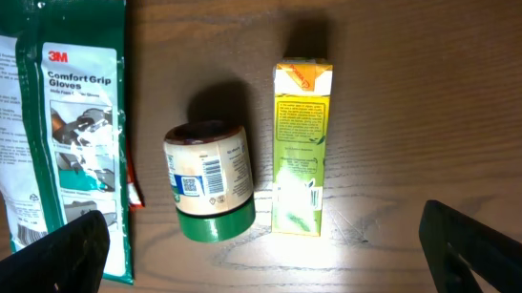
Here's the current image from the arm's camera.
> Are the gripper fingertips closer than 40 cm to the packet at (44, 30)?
yes
